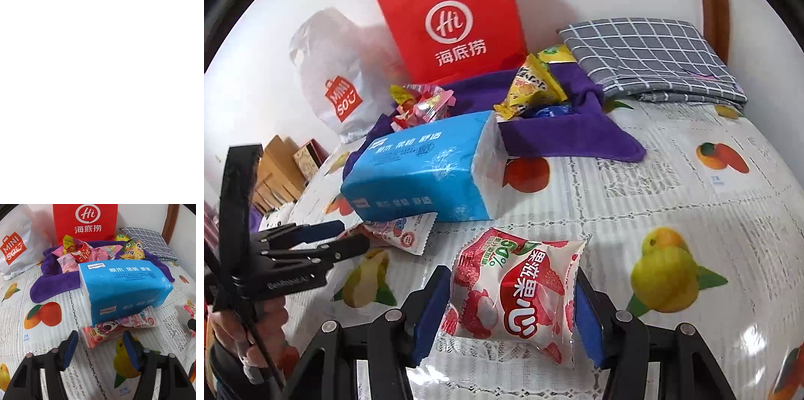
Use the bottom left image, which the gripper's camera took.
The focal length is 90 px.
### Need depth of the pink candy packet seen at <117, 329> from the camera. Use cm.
Estimated at 11 centimetres.

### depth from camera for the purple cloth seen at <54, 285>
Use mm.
Depth: 159 millimetres.

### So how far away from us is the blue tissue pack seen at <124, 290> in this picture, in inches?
The blue tissue pack seen at <124, 290> sits about 4 inches away.

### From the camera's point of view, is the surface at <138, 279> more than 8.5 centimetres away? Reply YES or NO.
YES

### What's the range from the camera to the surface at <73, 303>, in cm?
I'd say 16 centimetres.

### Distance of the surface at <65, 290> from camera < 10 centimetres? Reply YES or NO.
NO

